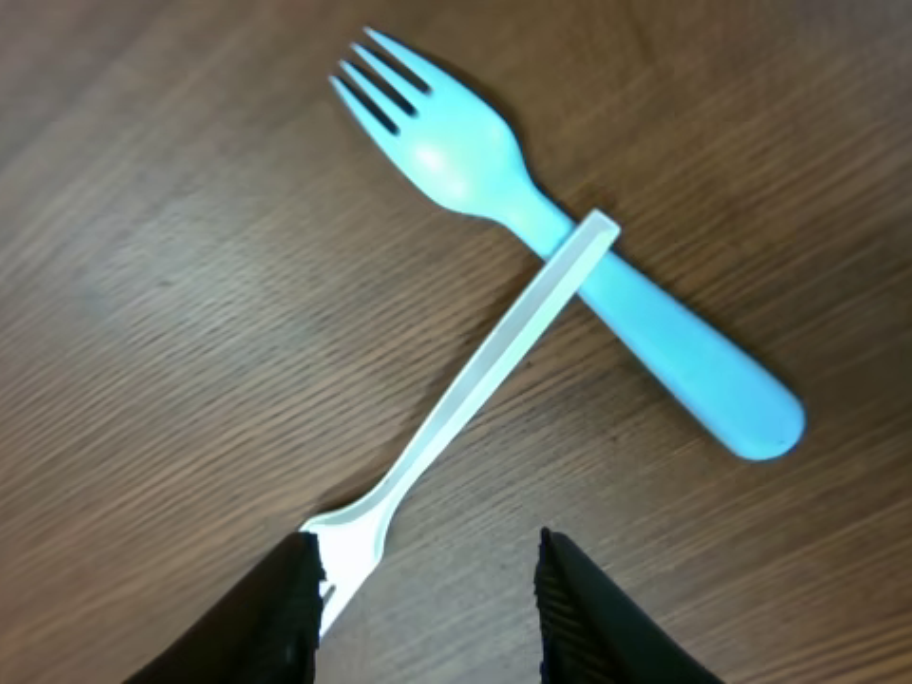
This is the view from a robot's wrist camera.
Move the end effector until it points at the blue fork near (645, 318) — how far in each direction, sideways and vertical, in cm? Right 5.7 centimetres, up 0.6 centimetres.
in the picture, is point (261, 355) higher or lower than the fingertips Higher.
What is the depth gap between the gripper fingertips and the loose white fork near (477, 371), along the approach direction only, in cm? ~8.4 centimetres.
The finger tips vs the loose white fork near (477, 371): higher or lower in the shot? Lower.
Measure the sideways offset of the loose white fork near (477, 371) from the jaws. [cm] Right 1.3 centimetres.
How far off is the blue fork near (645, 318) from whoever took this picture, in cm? ~16.5 centimetres.
